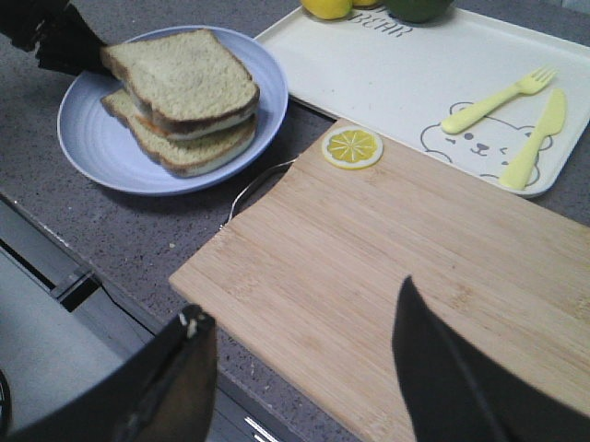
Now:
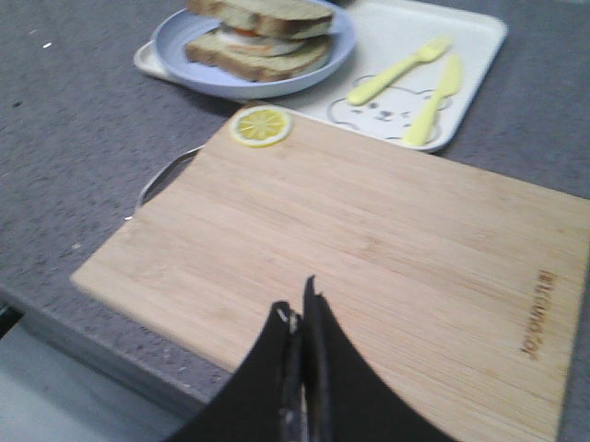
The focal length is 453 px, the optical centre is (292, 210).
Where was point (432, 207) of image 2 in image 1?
[528, 261]
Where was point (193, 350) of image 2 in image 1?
[277, 372]
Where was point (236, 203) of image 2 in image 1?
[326, 226]
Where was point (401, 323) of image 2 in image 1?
hidden
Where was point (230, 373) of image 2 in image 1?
[313, 403]
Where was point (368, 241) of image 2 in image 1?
[458, 288]
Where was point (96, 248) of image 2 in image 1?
[188, 251]
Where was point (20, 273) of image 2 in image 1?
[118, 265]
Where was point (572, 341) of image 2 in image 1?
out of view
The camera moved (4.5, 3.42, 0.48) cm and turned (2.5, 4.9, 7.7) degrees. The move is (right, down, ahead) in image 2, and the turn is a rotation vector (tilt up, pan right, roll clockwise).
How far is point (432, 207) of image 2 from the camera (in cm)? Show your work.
In image 1: (528, 261)
Lens distortion: small
Corrected for the turn = (528, 261) rotated by (-2.5, -4.9, -7.7) degrees = (487, 250)
Parallax in x = 487 - 432 = 55 px
Pixels from centre = 487 - 292 = 195 px
Depth = (focal length * move right - pixels from centre * move ahead) / parallax = (453 * 4.5 - 195 * 0.48) / 55 = (2038.5 - 93.6) / 55 = 1944.9 / 55 = 35.4 cm
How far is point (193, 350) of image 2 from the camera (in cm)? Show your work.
In image 1: (277, 372)
Lens distortion: small
Corrected for the turn = (277, 372) rotated by (-2.5, -4.9, -7.7) degrees = (261, 399)
Parallax in x = 261 - 193 = 68 px
Pixels from centre = 261 - 292 = -31 px
Depth = (focal length * move right - pixels from centre * move ahead) / parallax = (453 * 4.5 - (-31) * 0.48) / 68 = (2038.5 - (-14.88)) / 68 = 2053.38 / 68 = 30.2 cm
